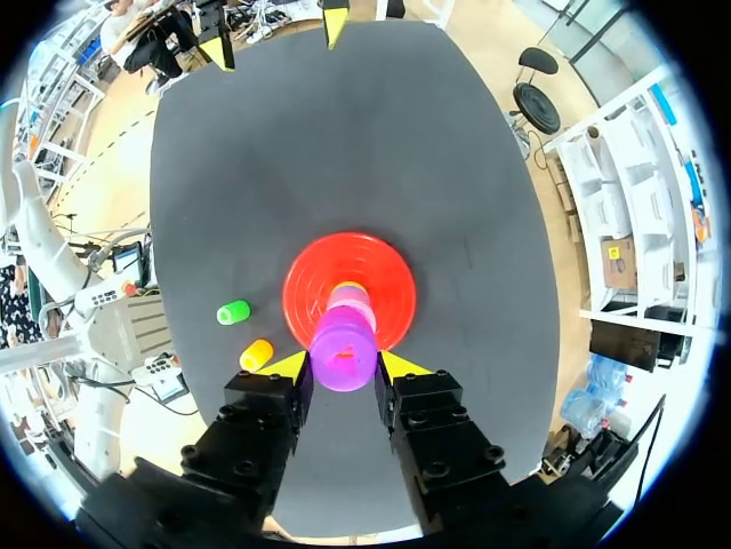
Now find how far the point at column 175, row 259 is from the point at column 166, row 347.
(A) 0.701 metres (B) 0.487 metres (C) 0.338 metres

C

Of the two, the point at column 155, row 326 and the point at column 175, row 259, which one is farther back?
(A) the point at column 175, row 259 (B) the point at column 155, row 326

B

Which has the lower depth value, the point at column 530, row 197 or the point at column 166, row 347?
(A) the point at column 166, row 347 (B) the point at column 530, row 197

B

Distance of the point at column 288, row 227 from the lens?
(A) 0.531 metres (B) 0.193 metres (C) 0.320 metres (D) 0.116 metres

C

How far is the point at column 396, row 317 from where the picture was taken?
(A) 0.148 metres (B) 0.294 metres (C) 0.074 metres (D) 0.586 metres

B

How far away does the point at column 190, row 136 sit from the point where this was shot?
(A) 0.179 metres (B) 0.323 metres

B

